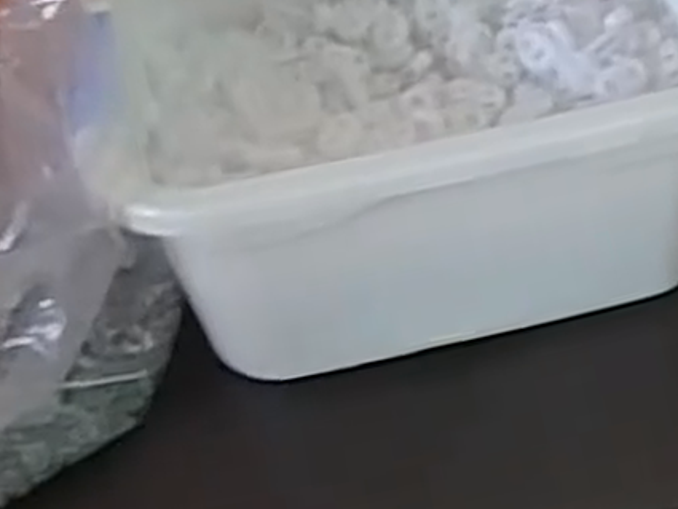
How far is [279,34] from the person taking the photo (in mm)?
541

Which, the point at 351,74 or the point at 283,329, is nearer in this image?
the point at 283,329

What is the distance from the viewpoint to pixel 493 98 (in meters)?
0.465

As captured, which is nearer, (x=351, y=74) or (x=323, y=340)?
(x=323, y=340)

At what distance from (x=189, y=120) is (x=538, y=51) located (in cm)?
14.4

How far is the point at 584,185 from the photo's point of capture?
0.421 m

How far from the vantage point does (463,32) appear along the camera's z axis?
51.1cm

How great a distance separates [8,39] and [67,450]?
157mm

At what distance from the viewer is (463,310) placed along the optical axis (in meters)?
0.464

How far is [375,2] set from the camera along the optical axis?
1.782 feet

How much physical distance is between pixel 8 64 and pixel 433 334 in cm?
18.7

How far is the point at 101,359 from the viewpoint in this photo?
483 millimetres

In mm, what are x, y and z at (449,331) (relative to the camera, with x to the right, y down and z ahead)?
(44, 30, 472)

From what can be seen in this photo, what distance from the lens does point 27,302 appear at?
422 mm

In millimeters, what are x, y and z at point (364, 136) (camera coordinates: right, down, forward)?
(10, -44, 448)

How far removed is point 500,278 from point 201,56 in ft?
0.561

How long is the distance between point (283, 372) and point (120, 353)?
0.064m

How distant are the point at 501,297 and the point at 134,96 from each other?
0.171 m

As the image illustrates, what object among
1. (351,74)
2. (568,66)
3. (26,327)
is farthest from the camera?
(351,74)

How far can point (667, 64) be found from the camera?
455 millimetres

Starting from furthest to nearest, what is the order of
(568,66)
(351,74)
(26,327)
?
(351,74)
(568,66)
(26,327)

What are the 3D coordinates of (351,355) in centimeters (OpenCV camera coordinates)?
(0.5, 4.0, 47.8)
